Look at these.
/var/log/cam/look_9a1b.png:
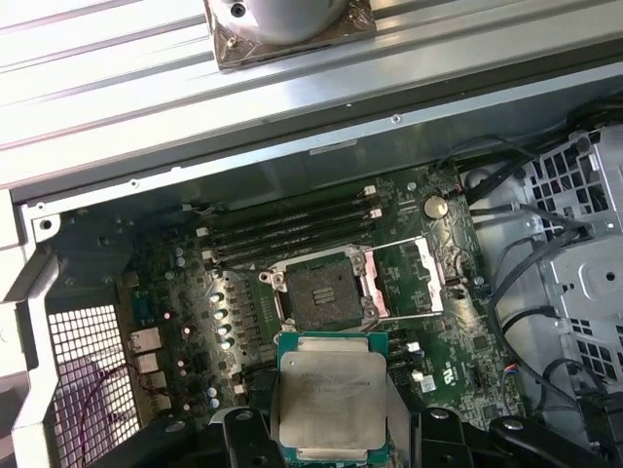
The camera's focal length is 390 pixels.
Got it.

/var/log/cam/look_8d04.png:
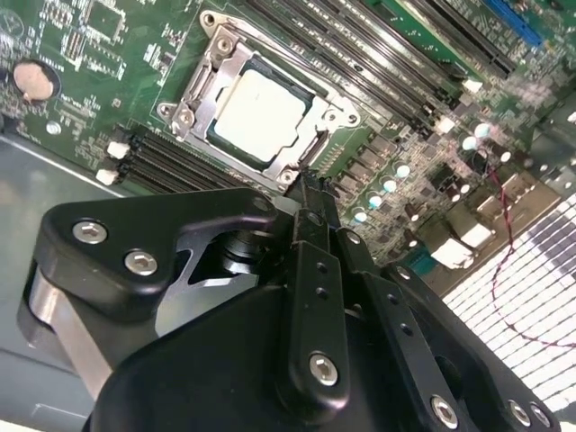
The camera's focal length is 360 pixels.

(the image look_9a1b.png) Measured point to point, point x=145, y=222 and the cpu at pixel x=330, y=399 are 22 centimetres apart.
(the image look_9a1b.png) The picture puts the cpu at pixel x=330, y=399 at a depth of 15 centimetres.
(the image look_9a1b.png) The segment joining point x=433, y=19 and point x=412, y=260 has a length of 24 centimetres.
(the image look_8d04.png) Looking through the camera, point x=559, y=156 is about 20 centimetres away.
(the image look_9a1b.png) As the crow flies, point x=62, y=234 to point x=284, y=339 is 15 centimetres.
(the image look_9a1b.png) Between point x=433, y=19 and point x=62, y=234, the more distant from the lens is point x=433, y=19.
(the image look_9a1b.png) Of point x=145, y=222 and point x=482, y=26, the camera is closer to point x=145, y=222.
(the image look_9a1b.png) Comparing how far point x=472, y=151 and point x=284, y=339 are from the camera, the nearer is point x=284, y=339.
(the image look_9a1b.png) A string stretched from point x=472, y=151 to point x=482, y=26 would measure 13 centimetres.
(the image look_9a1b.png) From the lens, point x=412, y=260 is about 34 centimetres away.
